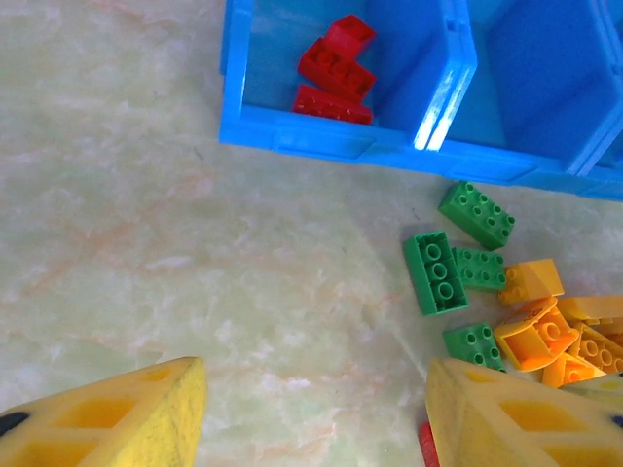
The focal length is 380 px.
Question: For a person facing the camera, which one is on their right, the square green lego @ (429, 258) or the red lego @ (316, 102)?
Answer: The red lego.

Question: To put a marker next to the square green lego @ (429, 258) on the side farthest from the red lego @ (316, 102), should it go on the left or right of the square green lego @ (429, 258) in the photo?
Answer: Right.

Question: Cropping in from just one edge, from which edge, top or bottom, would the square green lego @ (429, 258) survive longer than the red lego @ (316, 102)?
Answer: Top.

